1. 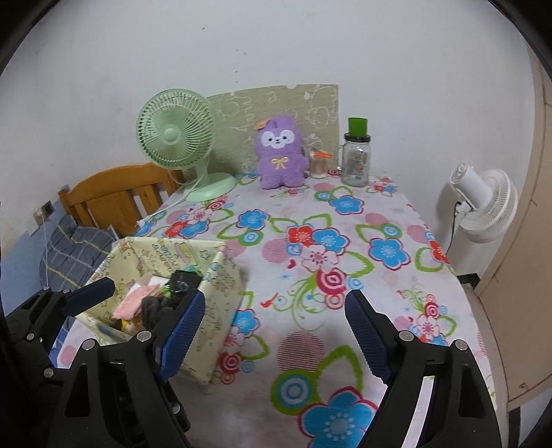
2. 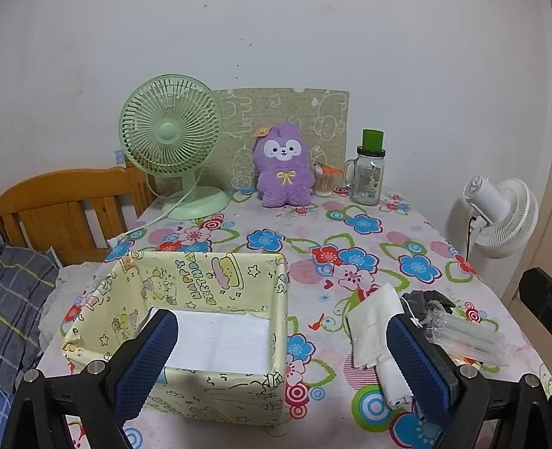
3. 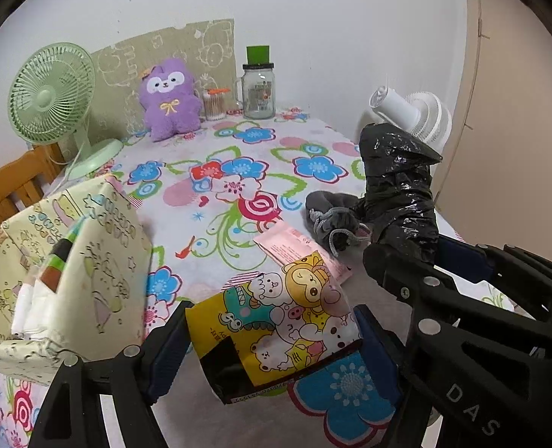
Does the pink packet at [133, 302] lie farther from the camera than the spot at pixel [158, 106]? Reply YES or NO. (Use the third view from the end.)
NO
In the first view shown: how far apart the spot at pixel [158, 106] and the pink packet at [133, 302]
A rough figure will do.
about 428 mm
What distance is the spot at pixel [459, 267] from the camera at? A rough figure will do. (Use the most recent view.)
about 99 mm
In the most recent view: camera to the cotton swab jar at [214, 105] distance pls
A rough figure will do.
about 509 mm
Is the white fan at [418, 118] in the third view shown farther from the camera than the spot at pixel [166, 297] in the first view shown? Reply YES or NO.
YES
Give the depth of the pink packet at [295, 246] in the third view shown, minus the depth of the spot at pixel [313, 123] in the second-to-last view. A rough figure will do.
-472 mm
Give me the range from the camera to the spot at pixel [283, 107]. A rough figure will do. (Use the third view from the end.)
about 560 mm
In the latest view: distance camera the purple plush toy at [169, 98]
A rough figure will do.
about 423 mm
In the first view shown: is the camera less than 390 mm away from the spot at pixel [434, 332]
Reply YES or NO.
YES
